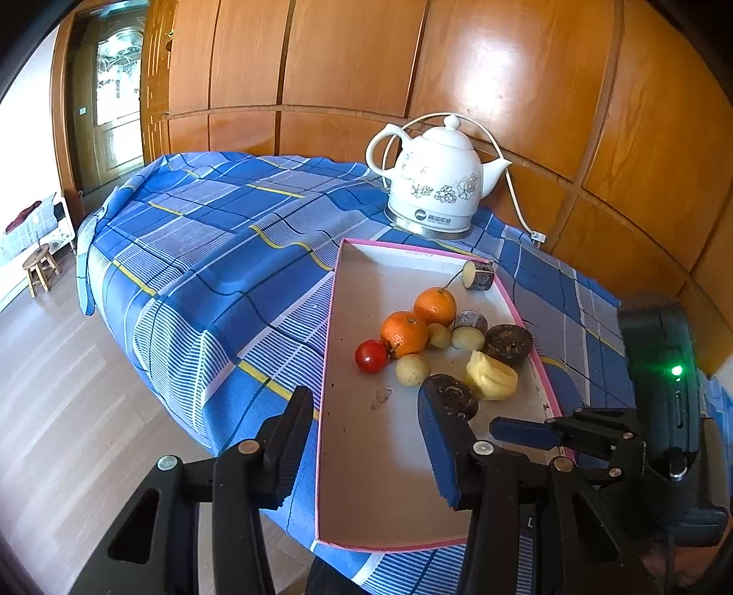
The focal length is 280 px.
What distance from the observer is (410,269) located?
334mm

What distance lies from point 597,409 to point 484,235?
0.395m

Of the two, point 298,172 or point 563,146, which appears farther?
point 298,172

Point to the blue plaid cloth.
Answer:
(205, 255)

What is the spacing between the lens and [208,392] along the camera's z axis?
18.8cm

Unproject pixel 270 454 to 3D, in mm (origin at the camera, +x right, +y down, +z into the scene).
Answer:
(-28, 40, 74)

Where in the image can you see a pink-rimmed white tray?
(330, 366)

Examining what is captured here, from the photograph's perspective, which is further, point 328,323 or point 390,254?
point 390,254

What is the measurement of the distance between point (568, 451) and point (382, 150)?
65.1cm

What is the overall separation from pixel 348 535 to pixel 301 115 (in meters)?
0.823

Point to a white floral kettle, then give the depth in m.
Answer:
[437,192], 0.367 m

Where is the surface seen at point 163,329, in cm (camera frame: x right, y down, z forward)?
(-19.4, 1.0, 22.2)

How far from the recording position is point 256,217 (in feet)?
1.307

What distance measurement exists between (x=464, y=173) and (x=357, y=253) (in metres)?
0.206

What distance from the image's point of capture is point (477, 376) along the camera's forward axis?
0.202 metres

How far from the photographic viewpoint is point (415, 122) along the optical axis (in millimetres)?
471

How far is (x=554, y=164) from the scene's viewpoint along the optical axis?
1.295 feet

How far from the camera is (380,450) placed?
177 millimetres

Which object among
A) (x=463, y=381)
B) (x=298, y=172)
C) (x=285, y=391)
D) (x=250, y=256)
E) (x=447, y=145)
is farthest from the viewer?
(x=298, y=172)

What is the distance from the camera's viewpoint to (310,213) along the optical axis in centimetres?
40.0
